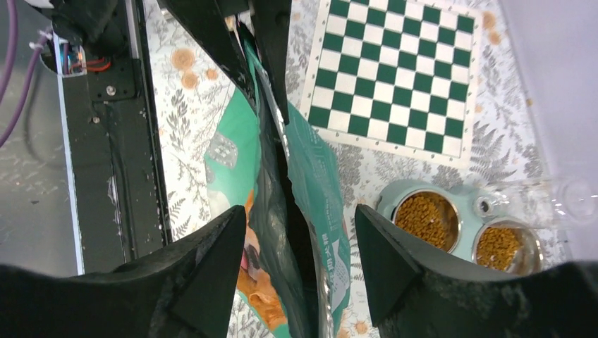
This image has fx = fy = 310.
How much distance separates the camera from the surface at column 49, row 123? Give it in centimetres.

The depth is 48.5 cm.

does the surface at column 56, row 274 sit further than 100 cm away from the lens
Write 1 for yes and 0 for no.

0

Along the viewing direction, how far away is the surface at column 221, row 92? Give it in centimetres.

It's roughly 53.0 cm from the lens.

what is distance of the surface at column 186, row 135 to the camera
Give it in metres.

I'd say 0.513 m.

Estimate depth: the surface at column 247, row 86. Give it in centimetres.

I'd estimate 17.9 cm.

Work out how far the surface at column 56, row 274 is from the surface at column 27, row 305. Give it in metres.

That's roughly 0.560 m.

